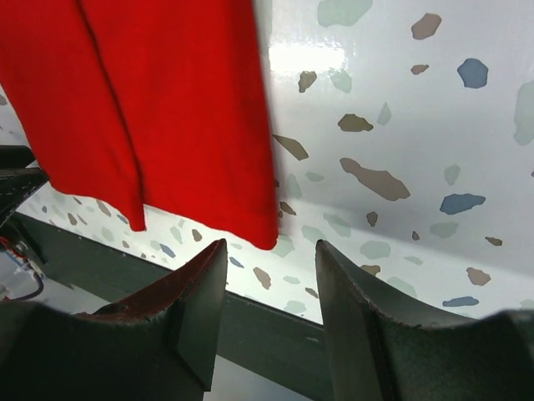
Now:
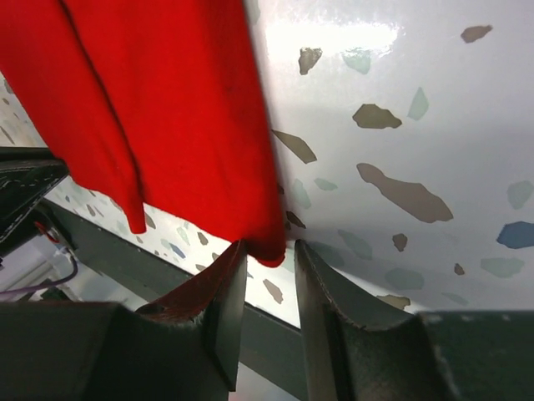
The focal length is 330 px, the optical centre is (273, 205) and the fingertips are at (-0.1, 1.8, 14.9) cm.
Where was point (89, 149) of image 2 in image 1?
[90, 157]
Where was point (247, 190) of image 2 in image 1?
[250, 184]
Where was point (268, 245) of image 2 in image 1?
[264, 231]
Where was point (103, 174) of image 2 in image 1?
[102, 179]
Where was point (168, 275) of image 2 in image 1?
[153, 277]
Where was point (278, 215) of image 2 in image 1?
[273, 206]
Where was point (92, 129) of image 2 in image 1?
[98, 138]
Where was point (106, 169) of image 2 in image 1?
[108, 174]
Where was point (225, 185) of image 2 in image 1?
[229, 182]
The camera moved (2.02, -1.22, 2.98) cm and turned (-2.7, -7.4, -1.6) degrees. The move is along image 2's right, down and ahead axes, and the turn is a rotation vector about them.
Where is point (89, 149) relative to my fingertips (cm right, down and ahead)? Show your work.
Same point in image 1: (90, 157)
Lens distortion: small
With the camera's turn undone = (90, 157) rotated by (2.7, 7.4, 1.6) degrees = (143, 140)
Disparity in x = 143 - 89 = 54 px
Pixels from centre = 143 - 273 = -130 px
Depth = (focal length · move right - pixels from centre · move ahead) / disparity = (330 · 2.02 - (-130) · 2.98) / 54 = (666.6 - (-387.4)) / 54 = 1054 / 54 = 19.5 cm
Right of the camera ≈ -11.1 cm
Down from the camera ≈ -3.3 cm
Offset = (right, down, depth) - fingertips = (-11.1, -3.3, 19.5) - (-0.1, 1.8, 14.9) = (-11.0, -5.1, 4.6) cm
Between the fingers? no
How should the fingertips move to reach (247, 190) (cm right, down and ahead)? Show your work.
Same point in image 1: (250, 184)
Lens distortion: small
With the camera's turn undone = (250, 184) rotated by (2.7, 7.4, 1.6) degrees = (293, 168)
Disparity in x = 293 - 247 = 46 px
Pixels from centre = 293 - 273 = 20 px
Depth = (focal length · move right - pixels from centre · move ahead) / disparity = (330 · 2.02 - 20 · 2.98) / 46 = (666.6 - 59.6) / 46 = 607 / 46 = 13.2 cm
Right of the camera = (x - centre x) · depth / focal length = (247 - 273) · 13.2 / 330 = -1.0 cm
Down from the camera = (y - centre y) · depth / focal length = (190 - 205) · 13.2 / 330 = -0.6 cm
Offset = (right, down, depth) - fingertips = (-1.0, -0.6, 13.2) - (-0.1, 1.8, 14.9) = (-0.9, -2.4, -1.7) cm
Between the fingers? no
